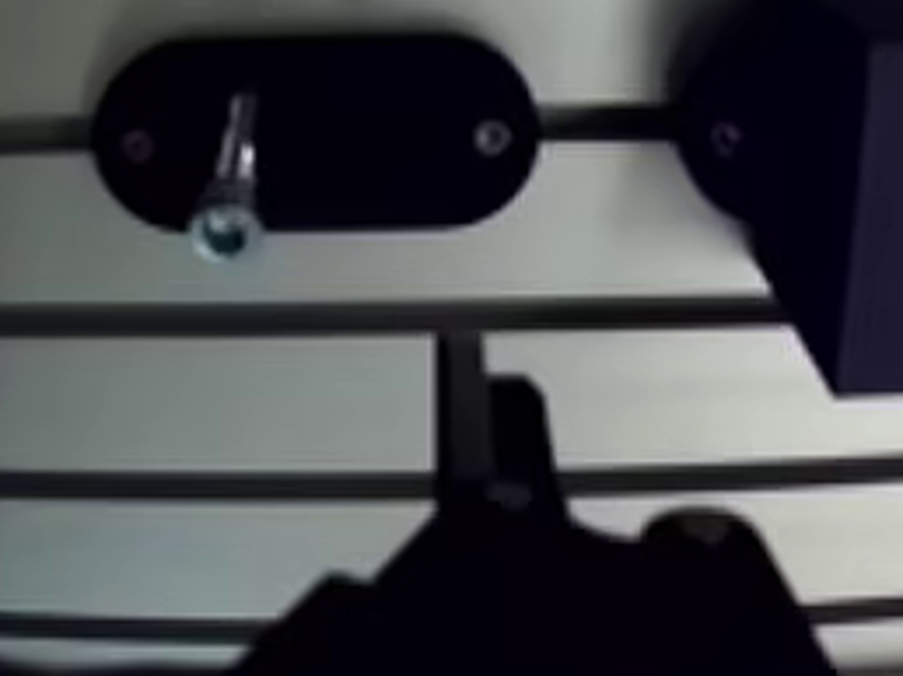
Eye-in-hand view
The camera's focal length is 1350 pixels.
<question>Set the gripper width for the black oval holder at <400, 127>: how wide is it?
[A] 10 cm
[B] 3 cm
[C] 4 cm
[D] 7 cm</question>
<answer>[C] 4 cm</answer>
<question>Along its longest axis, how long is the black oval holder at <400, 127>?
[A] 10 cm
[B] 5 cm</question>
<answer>[A] 10 cm</answer>
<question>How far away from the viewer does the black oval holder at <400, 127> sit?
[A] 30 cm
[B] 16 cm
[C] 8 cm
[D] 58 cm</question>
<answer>[A] 30 cm</answer>
